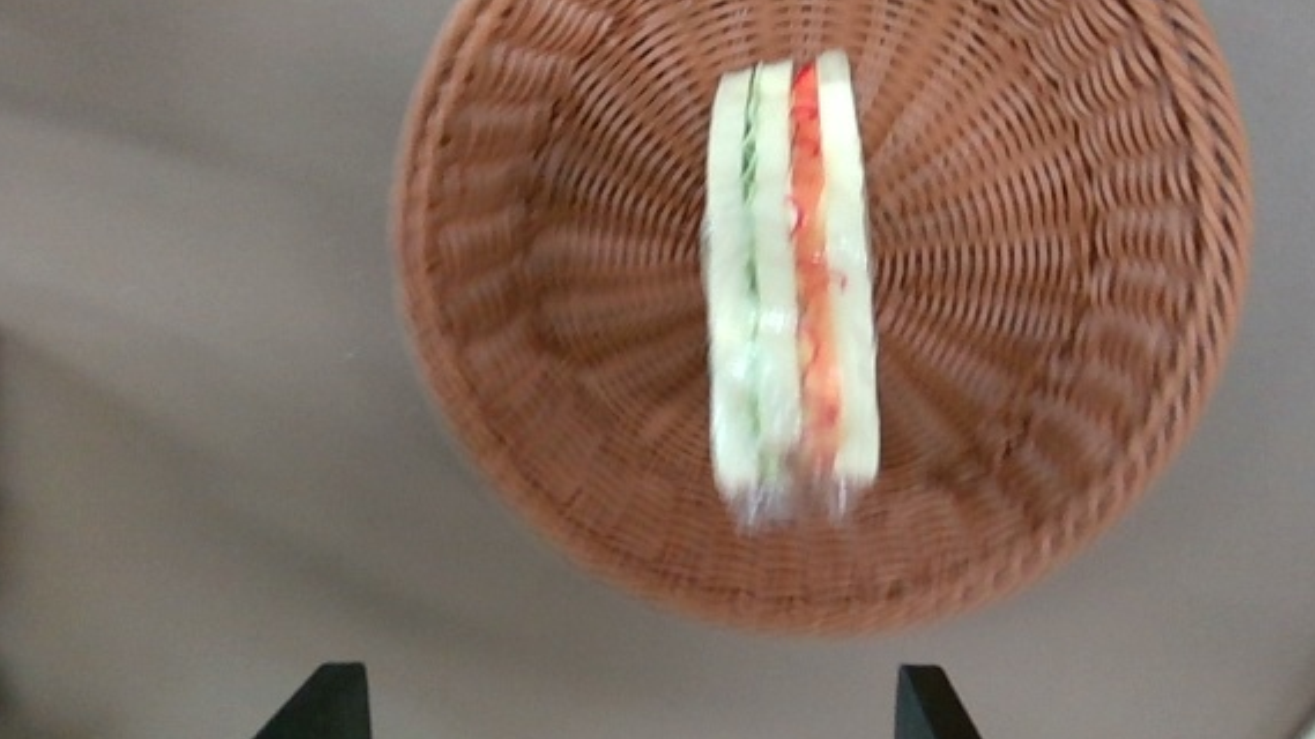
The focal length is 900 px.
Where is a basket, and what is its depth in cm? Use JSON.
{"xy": [516, 102], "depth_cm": 33.0}
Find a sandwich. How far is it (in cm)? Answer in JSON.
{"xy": [789, 287], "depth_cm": 27.3}
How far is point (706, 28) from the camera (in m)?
0.328
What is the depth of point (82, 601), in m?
0.473
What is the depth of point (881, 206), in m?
0.340
